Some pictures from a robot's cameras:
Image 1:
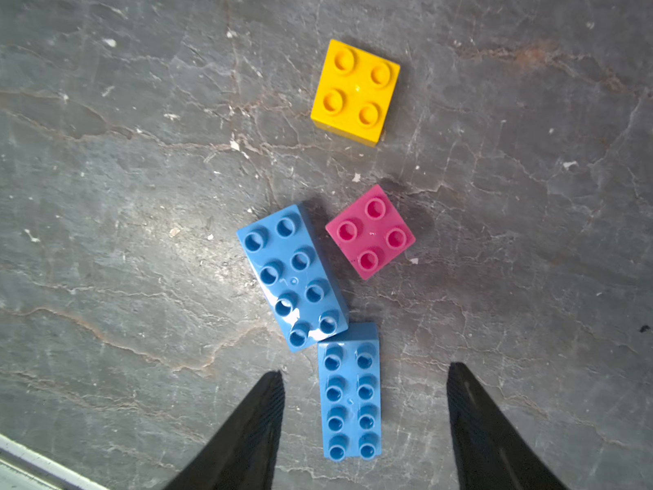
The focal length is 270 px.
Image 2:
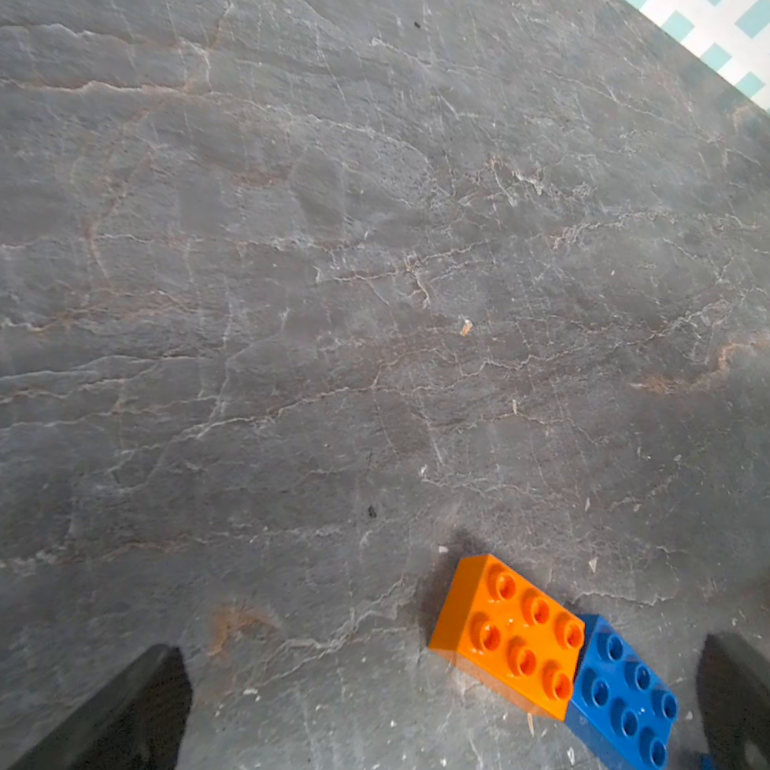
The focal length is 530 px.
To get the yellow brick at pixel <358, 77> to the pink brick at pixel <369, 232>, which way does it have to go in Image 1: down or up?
down
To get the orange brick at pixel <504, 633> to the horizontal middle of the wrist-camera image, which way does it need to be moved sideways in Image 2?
left
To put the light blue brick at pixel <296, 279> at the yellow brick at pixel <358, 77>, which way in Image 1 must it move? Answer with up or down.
up
